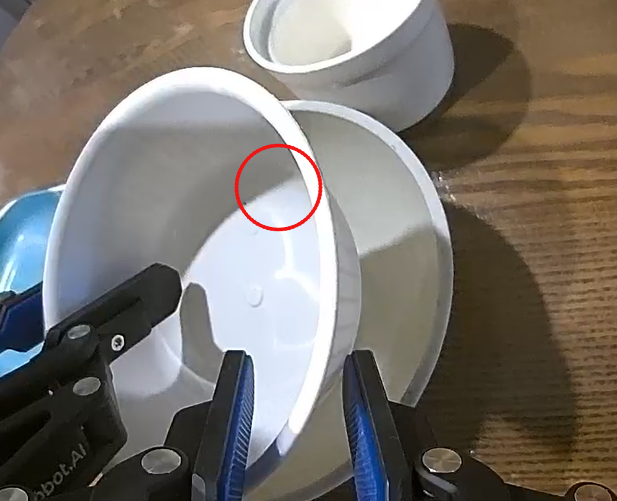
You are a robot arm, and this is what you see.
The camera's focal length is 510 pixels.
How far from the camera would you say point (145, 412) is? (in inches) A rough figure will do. approximately 6 inches
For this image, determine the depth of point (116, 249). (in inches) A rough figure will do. approximately 7 inches
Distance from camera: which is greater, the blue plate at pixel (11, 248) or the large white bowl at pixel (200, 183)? the blue plate
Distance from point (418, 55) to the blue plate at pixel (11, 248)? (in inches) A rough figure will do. approximately 12 inches
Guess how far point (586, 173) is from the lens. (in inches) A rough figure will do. approximately 7 inches
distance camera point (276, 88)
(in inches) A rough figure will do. approximately 11 inches
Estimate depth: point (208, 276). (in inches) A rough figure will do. approximately 7 inches
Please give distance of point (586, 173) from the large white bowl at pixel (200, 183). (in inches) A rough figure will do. approximately 6 inches
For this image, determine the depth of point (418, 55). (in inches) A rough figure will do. approximately 7 inches
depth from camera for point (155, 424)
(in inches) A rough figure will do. approximately 6 inches
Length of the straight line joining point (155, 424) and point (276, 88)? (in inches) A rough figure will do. approximately 8 inches
